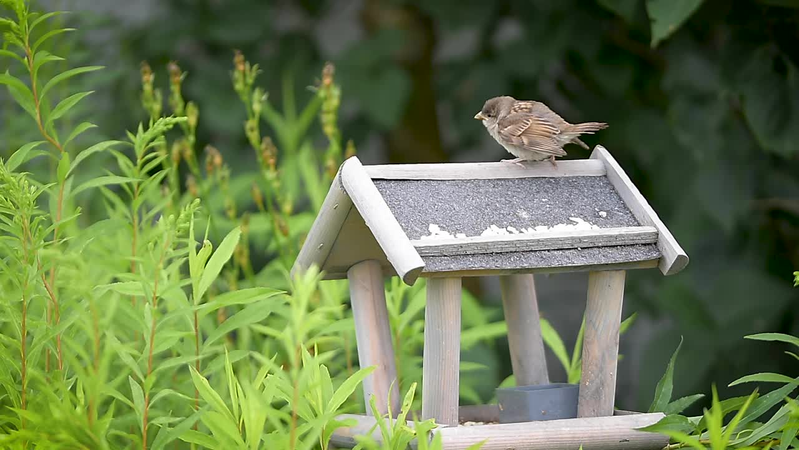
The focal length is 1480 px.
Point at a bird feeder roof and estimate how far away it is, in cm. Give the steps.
Pixel: (487, 219)
Opposite edges: (314, 222), (662, 222)
Size in pixels = 662 - 314 = 348 px
True size ≈ 34.8 cm
Depth = focal length × true size / size in pixels = 1480 × 34.8 / 348 = 148.0 cm
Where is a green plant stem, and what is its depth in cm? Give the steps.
Pixel: (60, 188)
Opposite edges: (27, 34), (60, 366)
Size in pixels = √((60 - 27)² + (366 - 34)²) = 334 px
True size ≈ 32.6 cm
Depth = focal length × true size / size in pixels = 1480 × 32.6 / 334 = 144.5 cm
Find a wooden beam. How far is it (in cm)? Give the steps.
Pixel: (535, 241)
Opposite edges: (416, 245), (655, 234)
Size in pixels = √((655 - 416)² + (245 - 234)²) = 239 px
True size ≈ 23.2 cm
Depth = focal length × true size / size in pixels = 1480 × 23.2 / 239 = 143.7 cm
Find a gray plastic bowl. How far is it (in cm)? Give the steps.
Pixel: (538, 402)
Opposite edges: (499, 406), (576, 399)
Size in pixels = √((576 - 499)² + (406 - 399)²) = 77 px
True size ≈ 7.9 cm
Depth = focal length × true size / size in pixels = 1480 × 7.9 / 77 = 151.8 cm
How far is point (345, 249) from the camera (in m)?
1.573
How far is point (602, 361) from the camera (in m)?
1.509
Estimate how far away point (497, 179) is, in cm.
153.6
